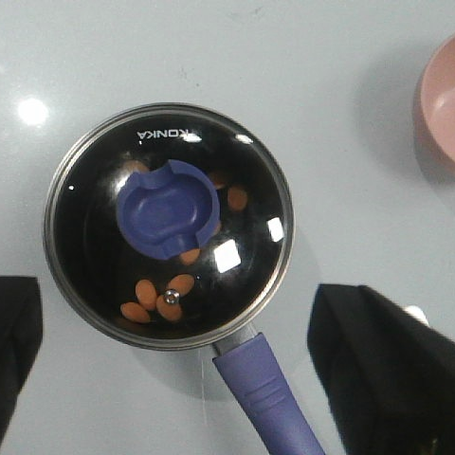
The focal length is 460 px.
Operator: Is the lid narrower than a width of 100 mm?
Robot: No.
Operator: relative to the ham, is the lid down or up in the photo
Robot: Up.
